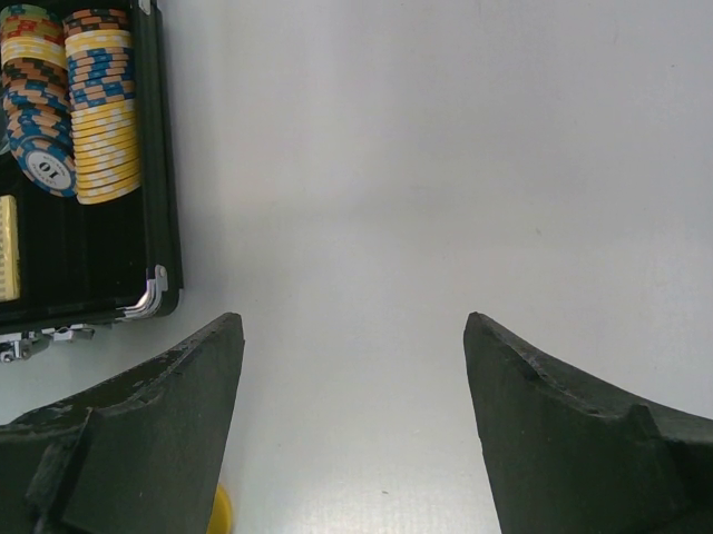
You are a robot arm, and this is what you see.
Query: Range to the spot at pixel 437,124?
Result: 27.6cm
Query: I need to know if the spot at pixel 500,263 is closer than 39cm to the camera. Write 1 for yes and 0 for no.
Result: 1
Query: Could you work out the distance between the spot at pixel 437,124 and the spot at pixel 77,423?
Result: 24.8cm
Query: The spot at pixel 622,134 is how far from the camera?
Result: 25.6cm
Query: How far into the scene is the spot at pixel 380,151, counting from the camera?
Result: 28.1cm
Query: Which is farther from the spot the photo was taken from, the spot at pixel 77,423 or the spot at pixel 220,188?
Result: The spot at pixel 220,188
